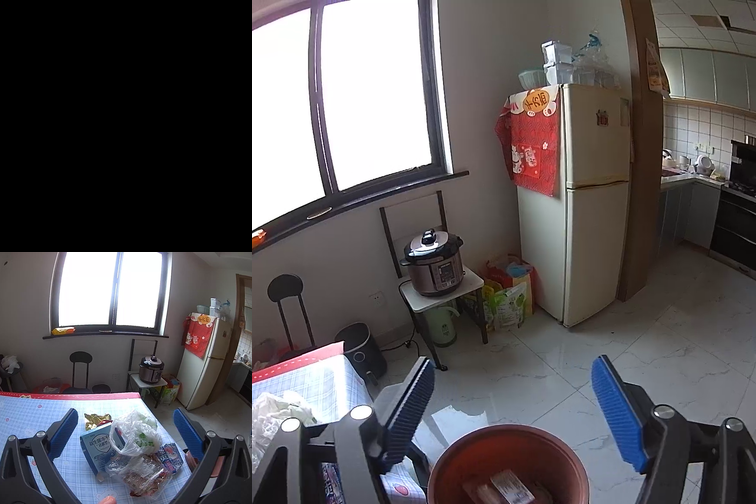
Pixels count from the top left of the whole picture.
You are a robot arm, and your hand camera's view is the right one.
Operator: What is the distance between the camera and the pressure cooker @ (435, 265)? Report lengths in millimeters.
Robot: 1165 millimetres
Operator: What is the distance between the camera and the white fridge @ (582, 209)? Report lengths in millimeters.
Robot: 1232 millimetres
Operator: What is the distance between the camera and the small black bin @ (361, 351)? Report lengths in millimeters.
Robot: 1230 millimetres
Operator: What is the distance between the camera and the brown round bin @ (509, 490)? Report lengths in millimeters.
Robot: 460 millimetres
